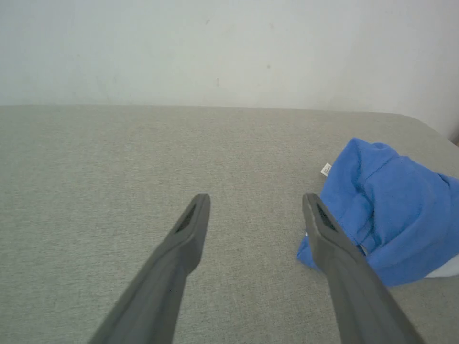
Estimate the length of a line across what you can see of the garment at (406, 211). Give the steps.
Physical size ≈ 15.8 cm
Edges: (351, 140), (446, 262)
Size in pixels = √((446 − 351)² + (262 − 140)²) = 155 px
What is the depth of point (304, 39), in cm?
57.2
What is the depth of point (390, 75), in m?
0.714
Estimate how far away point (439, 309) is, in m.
0.250
